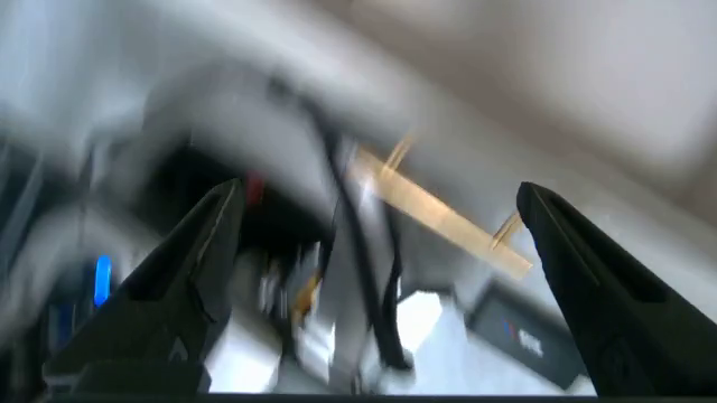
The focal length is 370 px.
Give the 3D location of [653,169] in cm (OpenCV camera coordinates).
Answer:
(25.3, -2.7, 30.7)

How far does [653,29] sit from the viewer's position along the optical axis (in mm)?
297

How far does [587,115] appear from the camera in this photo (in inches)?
12.31

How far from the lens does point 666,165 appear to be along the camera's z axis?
0.30 m

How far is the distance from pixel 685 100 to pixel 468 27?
18.8 cm

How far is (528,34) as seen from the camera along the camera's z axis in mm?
313

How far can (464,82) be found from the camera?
12.97 inches

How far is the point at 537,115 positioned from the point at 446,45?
0.10m

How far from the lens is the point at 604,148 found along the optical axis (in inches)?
12.33

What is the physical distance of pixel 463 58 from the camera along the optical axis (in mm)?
326

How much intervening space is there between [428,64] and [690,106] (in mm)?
218

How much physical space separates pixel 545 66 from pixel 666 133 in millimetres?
114

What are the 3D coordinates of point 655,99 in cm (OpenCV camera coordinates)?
(25.1, -8.5, 30.2)

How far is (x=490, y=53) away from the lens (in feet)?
1.05
